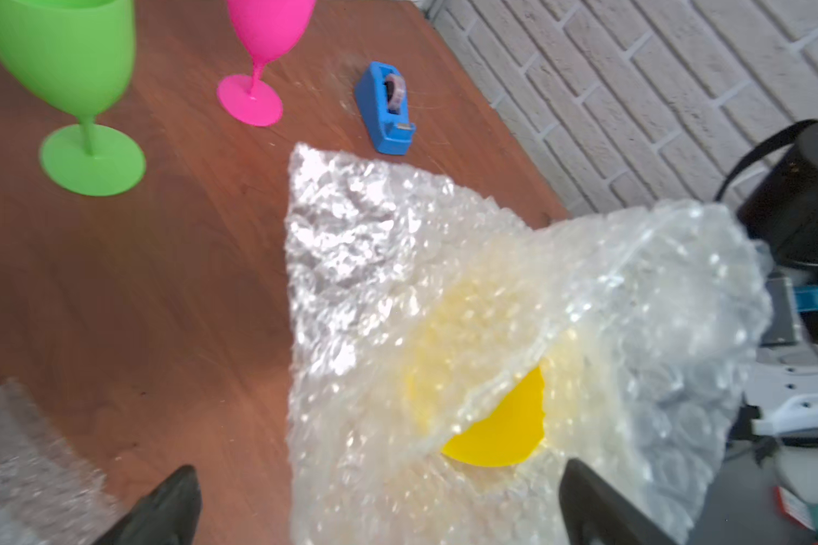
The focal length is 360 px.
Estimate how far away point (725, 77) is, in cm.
52.1
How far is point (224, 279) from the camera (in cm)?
33.4
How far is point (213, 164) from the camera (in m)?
0.377
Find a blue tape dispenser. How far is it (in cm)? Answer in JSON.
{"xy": [382, 84], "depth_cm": 49.4}
